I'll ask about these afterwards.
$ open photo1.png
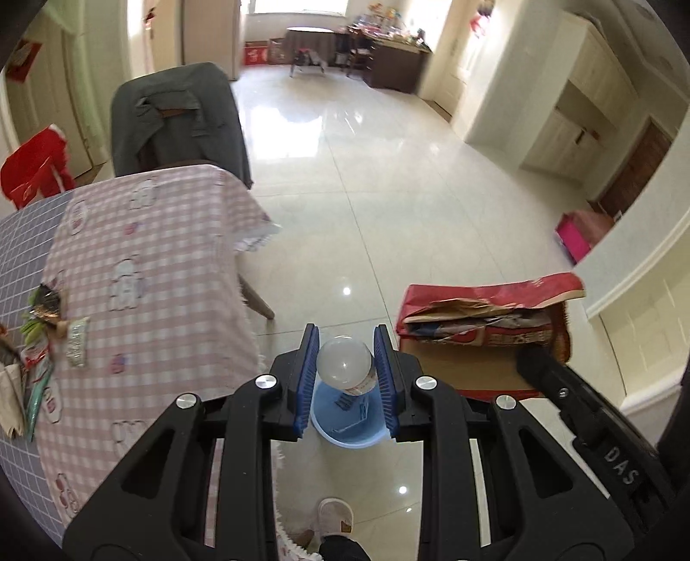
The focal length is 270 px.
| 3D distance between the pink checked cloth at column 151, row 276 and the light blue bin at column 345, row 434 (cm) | 75.7 |
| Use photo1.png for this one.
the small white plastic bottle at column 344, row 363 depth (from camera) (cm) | 11.1 |
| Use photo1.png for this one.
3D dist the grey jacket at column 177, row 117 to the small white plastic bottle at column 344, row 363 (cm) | 105.5 |
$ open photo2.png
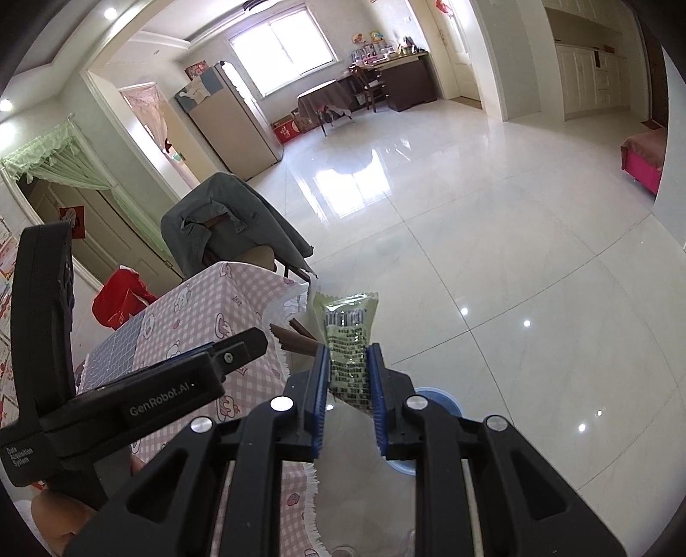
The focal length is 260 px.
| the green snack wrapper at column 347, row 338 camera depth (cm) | 12.7 |
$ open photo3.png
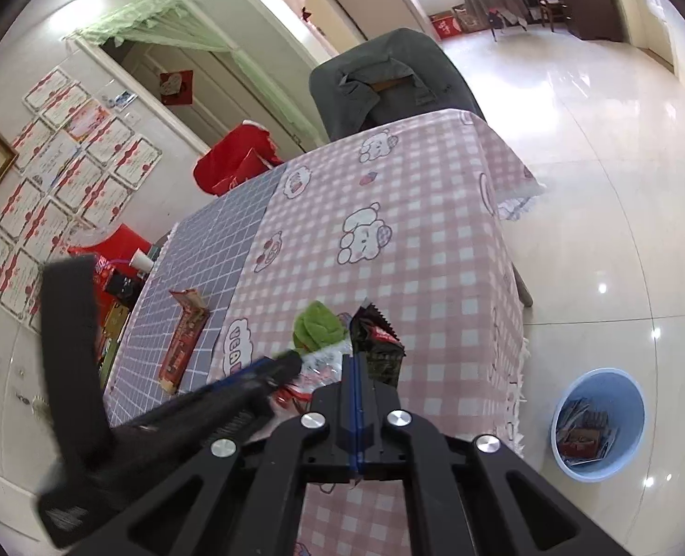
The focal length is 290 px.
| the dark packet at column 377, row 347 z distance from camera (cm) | 13.4 |
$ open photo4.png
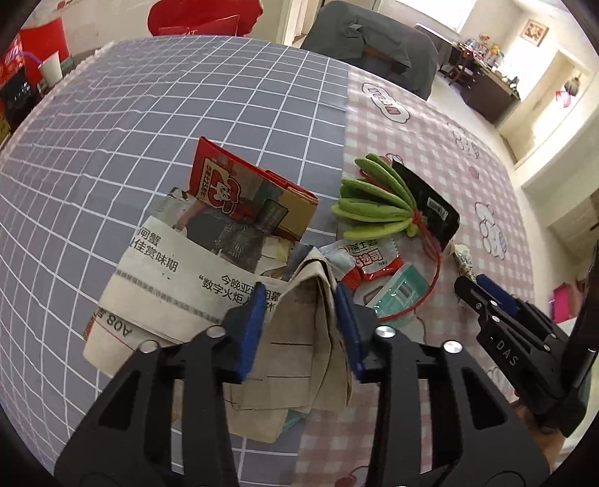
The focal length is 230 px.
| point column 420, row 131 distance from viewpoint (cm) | 27.0 |
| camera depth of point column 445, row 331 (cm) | 15.5 |
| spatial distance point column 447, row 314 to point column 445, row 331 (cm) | 1.5 |
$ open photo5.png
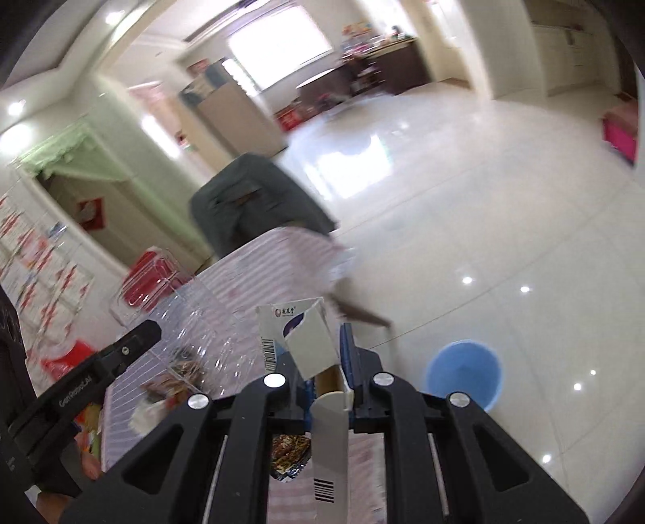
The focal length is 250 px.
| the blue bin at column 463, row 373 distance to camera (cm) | 70.8 |
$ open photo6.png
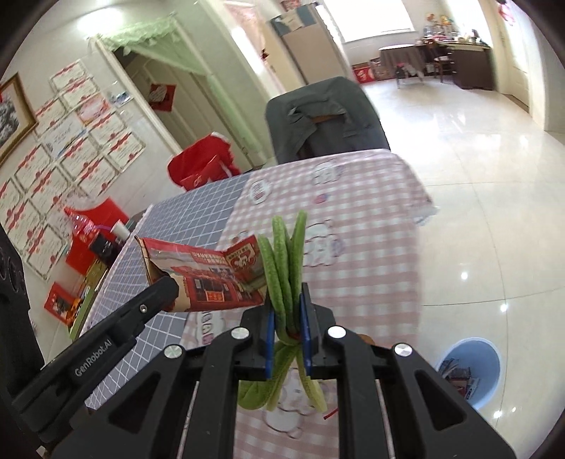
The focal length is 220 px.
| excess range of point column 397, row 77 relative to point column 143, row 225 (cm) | 161.5 |
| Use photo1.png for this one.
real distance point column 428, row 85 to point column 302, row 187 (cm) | 278.0 |
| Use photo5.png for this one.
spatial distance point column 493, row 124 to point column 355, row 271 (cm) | 174.4 |
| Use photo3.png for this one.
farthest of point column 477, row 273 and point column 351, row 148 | point column 351, row 148 |
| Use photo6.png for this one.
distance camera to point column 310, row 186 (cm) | 39.8 |
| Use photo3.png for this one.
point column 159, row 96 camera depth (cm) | 167.2 |
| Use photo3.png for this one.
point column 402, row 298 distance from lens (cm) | 22.9 |
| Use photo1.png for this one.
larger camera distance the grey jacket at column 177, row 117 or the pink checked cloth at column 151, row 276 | grey jacket |
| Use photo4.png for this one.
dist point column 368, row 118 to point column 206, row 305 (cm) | 26.3 |
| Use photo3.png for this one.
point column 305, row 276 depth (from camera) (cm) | 31.7 |
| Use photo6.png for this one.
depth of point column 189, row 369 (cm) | 6.0 |
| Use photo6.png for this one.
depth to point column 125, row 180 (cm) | 107.0 |
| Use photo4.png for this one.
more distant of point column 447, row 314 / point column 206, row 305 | point column 447, row 314 |
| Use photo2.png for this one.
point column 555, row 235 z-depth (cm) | 98.6 |
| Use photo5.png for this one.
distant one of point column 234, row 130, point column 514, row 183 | point column 234, row 130 |
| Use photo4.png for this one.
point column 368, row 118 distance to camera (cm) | 25.3 |
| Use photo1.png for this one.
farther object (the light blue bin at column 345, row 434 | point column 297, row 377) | light blue bin at column 345, row 434 |
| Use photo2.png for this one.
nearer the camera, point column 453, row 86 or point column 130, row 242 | point column 130, row 242 |
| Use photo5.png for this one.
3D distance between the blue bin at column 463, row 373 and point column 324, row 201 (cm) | 158.9 |
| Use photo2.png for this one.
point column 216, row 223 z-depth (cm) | 107.8 |
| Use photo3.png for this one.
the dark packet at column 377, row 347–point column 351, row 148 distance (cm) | 38.2 |
